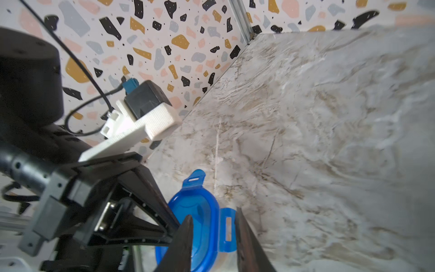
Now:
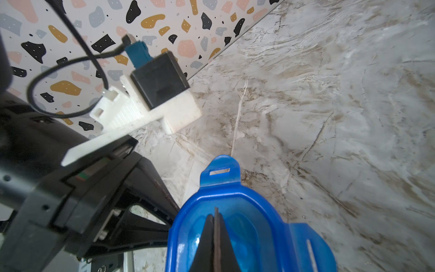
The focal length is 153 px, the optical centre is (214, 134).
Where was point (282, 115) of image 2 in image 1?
[247, 138]
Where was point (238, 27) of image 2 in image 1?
[211, 79]
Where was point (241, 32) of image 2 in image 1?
[214, 82]
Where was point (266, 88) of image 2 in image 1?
[234, 121]
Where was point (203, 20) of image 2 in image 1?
[183, 80]
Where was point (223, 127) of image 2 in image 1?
[207, 157]
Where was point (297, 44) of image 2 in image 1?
[250, 86]
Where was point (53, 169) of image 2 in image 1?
moved
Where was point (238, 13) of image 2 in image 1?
[209, 70]
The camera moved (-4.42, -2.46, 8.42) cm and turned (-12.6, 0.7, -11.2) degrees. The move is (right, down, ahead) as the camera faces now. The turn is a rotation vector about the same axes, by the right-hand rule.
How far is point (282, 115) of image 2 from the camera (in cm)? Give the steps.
Match in image 1: (247, 138)
Lens distortion: small
With the camera's turn undone = (247, 138) rotated by (12.6, -0.7, 11.2) degrees = (247, 111)
Parallax in x = 247 - 282 = -35 px
Pixels from centre = 247 - 214 = 33 px
Depth = (focal length * move right - pixels from centre * move ahead) / parallax = (153 * (-4.42) - 33 * 8.42) / (-35) = (-676.26 - 277.86) / (-35) = -954.12 / (-35) = 27.3 cm
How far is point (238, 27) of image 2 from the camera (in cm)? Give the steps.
Match in image 1: (211, 79)
Lens distortion: small, but non-square pixels can throw off triangulation
Depth by eye: about 50.6 cm
